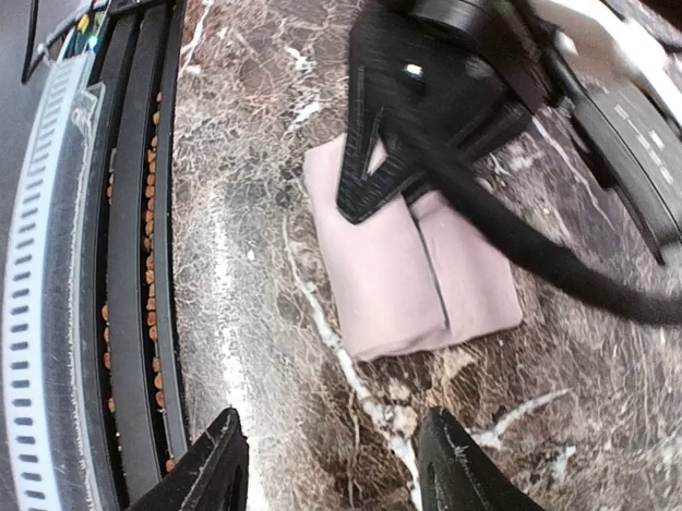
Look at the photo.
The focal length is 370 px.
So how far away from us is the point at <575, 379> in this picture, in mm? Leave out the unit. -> 153
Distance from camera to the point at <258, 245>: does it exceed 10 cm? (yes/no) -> Yes.
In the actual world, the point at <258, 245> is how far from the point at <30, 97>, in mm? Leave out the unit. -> 262
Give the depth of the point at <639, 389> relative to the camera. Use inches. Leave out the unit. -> 5.8
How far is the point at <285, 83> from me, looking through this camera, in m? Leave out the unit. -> 0.211
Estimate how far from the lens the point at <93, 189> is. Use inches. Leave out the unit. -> 7.5
